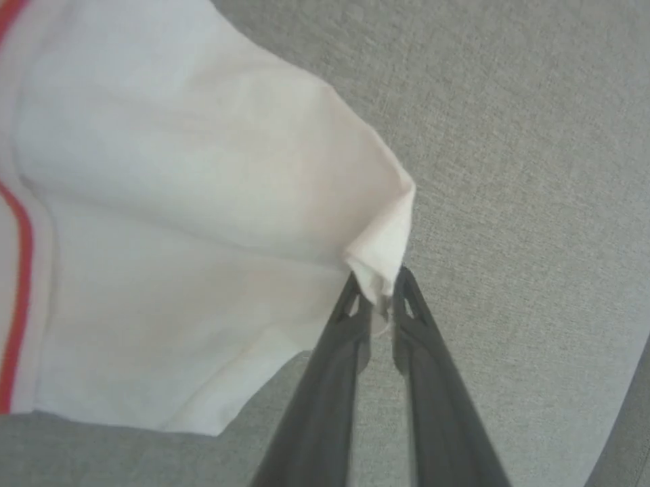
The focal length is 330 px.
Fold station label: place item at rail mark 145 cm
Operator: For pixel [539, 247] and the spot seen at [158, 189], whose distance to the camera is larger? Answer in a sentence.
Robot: Comparing pixel [539, 247] with the spot seen at [158, 189], the object at greater depth is pixel [539, 247].
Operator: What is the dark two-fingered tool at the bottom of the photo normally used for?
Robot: Gripping and picking things up
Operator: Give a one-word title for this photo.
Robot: Pinch
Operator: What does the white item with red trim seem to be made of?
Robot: Soft woven or knit fabric
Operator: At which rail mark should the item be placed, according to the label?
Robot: The item should be placed at the 145 cm rail mark.
